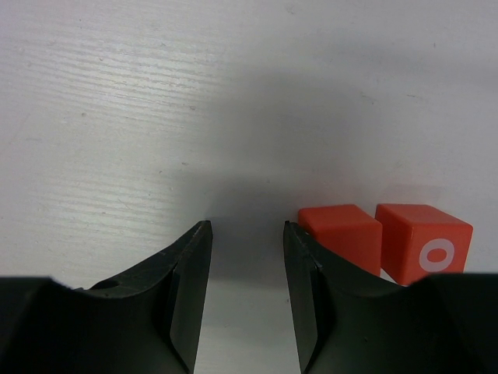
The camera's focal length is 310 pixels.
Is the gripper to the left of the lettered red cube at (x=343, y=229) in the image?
yes

